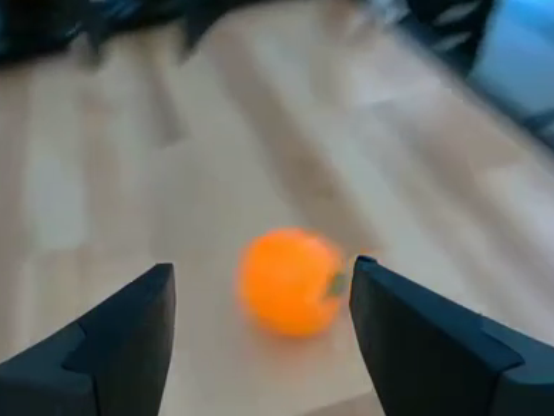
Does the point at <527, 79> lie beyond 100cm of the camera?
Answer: Yes
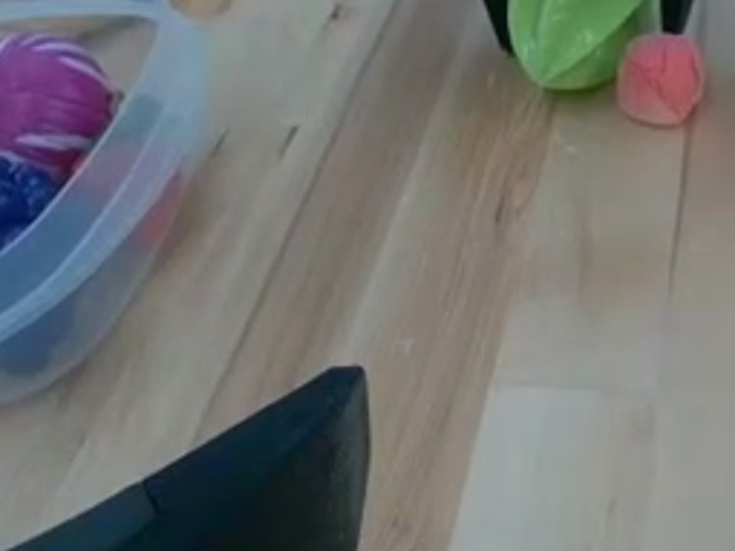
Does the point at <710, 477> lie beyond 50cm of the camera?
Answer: No
